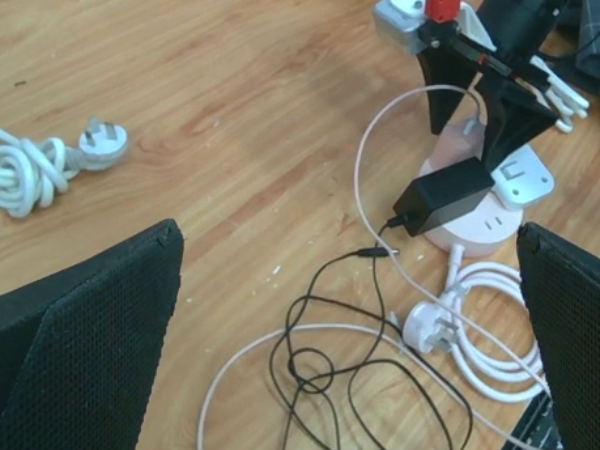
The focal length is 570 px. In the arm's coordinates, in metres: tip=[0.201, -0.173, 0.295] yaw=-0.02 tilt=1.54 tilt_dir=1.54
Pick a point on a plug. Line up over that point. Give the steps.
Plug: at (103, 140)
Spot straight below the gripper: (245, 442)
Gap right in the picture ≈ -0.137 m
Gap up in the picture ≈ 0.191 m
Picture right, in the arm's axes = (cos(yaw), sin(yaw)) = (cos(-0.02), sin(-0.02)) = (1.000, -0.020)
Picture up, in the arm's axes = (-sin(yaw), cos(yaw)) = (0.020, 1.000)
Move = gap right · picture right + gap up · picture up = -0.137 · (1.000, -0.020) + 0.191 · (0.020, 1.000) = (-0.133, 0.194) m
Target = tip + move = (0.201, -0.173) + (-0.133, 0.194) = (0.068, 0.021) m
Length of the move = √((-0.133)² + 0.194²) = 0.235 m
Already lined up (within 0.02 m)? 0.235 ≥ 0.02, so no
